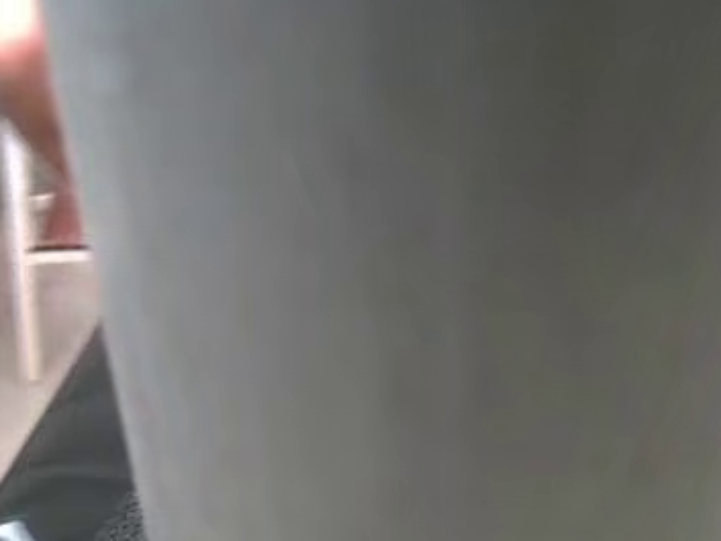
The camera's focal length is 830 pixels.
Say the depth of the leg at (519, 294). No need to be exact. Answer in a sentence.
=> The picture puts the leg at (519, 294) at a depth of 0.04 meters.
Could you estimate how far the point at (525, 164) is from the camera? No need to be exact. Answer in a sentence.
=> In this image, the depth of the point at (525, 164) is roughly 0.04 meters.
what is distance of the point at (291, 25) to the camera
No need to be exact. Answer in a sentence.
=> In this image, the depth of the point at (291, 25) is roughly 0.04 meters.
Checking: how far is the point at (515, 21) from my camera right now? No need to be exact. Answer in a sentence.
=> The estimated depth of the point at (515, 21) from the camera is 0.04 meters.
